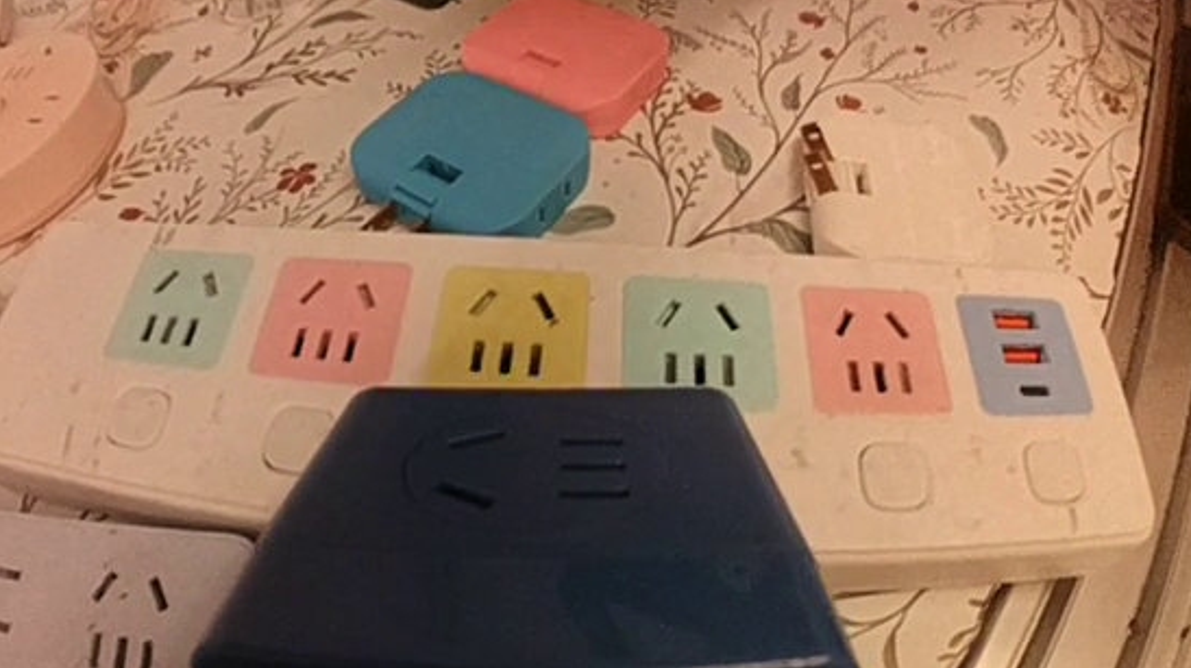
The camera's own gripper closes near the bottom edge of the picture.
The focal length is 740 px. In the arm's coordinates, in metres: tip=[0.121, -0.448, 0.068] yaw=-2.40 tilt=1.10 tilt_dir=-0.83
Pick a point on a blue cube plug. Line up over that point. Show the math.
Blue cube plug: at (547, 603)
Where the gripper would land: (531, 659)
Error right in the picture ≈ 0.002 m
Error up in the picture ≈ -0.002 m
Picture right, in the arm's axes = (cos(yaw), sin(yaw)) = (cos(-2.40), sin(-2.40)) = (-0.737, -0.675)
Picture up, in the arm's axes = (-sin(yaw), cos(yaw)) = (0.675, -0.737)
Move = error right × picture right + error up × picture up = 0.002 × (-0.737, -0.675) + (-0.002) × (0.675, -0.737) = (-0.003, 0.000) m
New position = tip + move = (0.121, -0.448) + (-0.003, 0.000) = (0.118, -0.448) m
Distance to move = √((-0.003)² + 0.000²) = 0.003 m
Lined up already (within 0.02 m)? 0.003 < 0.02, so yes
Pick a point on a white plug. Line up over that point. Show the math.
White plug: at (891, 186)
Where the gripper would land: (531, 659)
Error right in the picture ≈ 0.108 m
Error up in the picture ≈ 0.131 m
Picture right, in the arm's axes = (cos(yaw), sin(yaw)) = (cos(-2.40), sin(-2.40)) = (-0.737, -0.675)
Picture up, in the arm's axes = (-sin(yaw), cos(yaw)) = (0.675, -0.737)
Move = error right × picture right + error up × picture up = 0.108 × (-0.737, -0.675) + 0.131 × (0.675, -0.737) = (0.009, -0.169) m
New position = tip + move = (0.121, -0.448) + (0.009, -0.169) = (0.130, -0.617) m
Distance to move = √(0.009² + (-0.169)²) = 0.169 m
Lined up already (within 0.02 m)? 0.169 ≥ 0.02, so no
